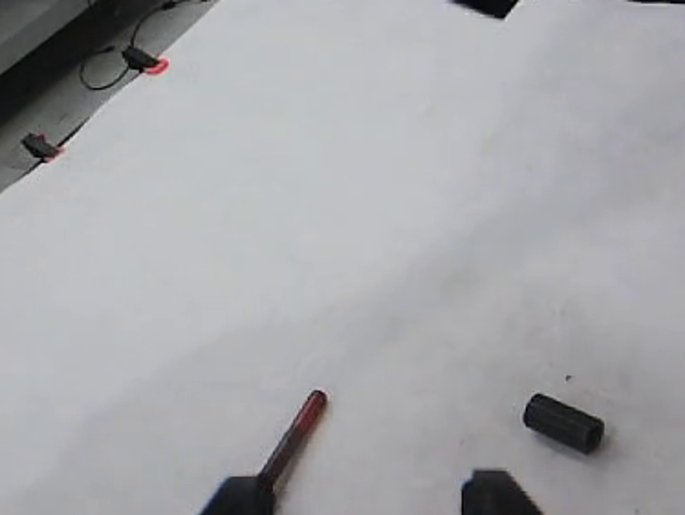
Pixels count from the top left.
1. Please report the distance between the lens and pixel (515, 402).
455 mm
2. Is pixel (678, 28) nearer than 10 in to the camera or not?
No
